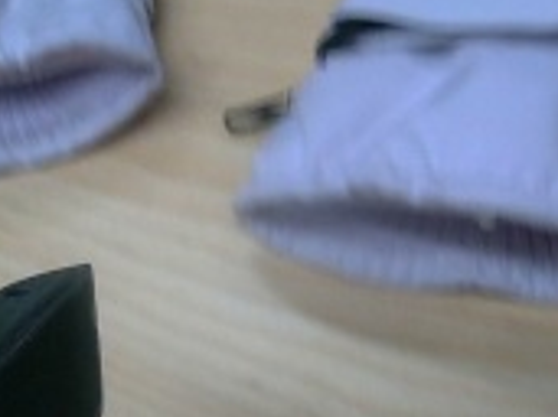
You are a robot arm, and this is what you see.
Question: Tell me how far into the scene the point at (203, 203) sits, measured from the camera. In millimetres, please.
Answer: Along the camera's viewing axis, the point at (203, 203) is 204mm out.

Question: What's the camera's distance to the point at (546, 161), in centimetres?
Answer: The estimated depth of the point at (546, 161) from the camera is 14.4cm.

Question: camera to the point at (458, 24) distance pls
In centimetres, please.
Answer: The point at (458, 24) is at a depth of 17.2cm.

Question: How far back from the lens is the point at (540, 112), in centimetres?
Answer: The camera sees the point at (540, 112) at a depth of 15.2cm.

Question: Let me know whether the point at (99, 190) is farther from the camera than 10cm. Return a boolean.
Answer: true

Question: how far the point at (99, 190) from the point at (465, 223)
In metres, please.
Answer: Taking depth into account, the point at (99, 190) and the point at (465, 223) are 0.110m apart.

